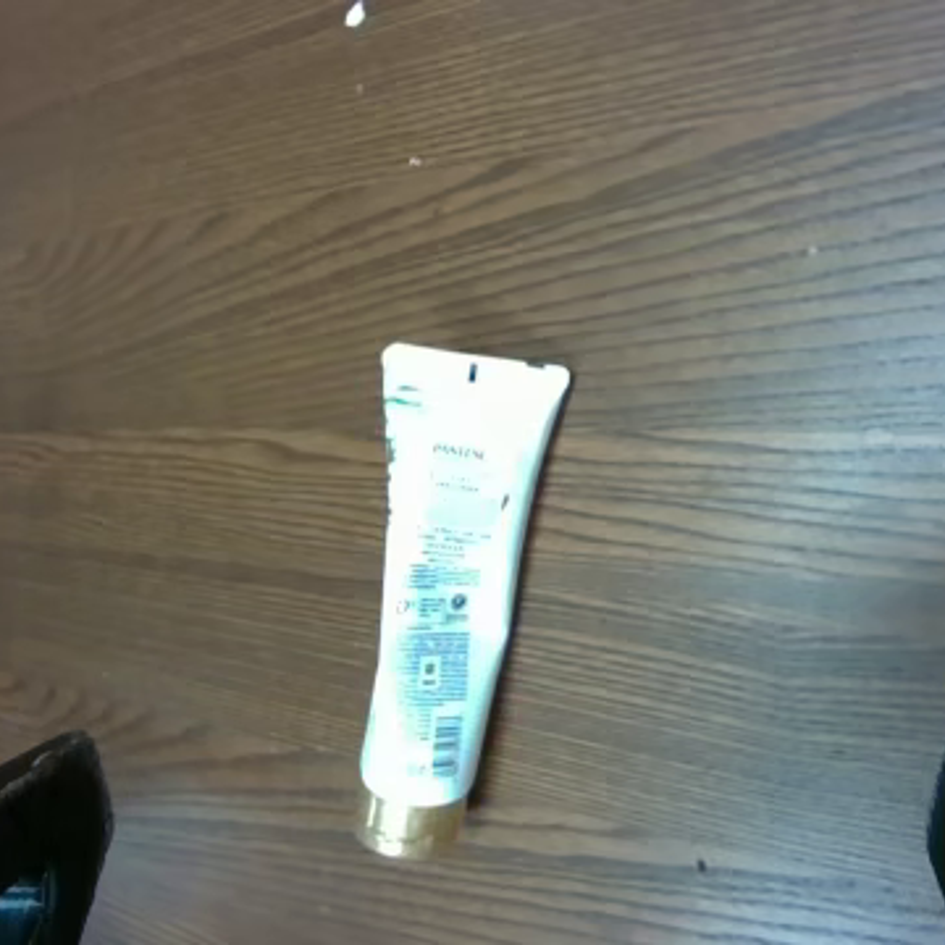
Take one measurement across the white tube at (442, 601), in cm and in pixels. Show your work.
Actual size ≈ 21.0 cm
Endpoints: (407, 857), (477, 358)
Size in pixels = √((477 - 407)² + (857 - 358)²) = 504 px
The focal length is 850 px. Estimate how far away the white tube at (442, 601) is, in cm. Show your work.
Distance = focal length · actual size / size in pixels = 850 · 21.0 / 504 = 35.4 cm
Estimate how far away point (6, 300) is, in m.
0.566
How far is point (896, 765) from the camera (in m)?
0.302
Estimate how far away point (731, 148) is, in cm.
32.9
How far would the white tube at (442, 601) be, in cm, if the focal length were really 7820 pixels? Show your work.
Distance = focal length · actual size / size in pixels = 7820 · 21.0 / 504 = 325.8 cm
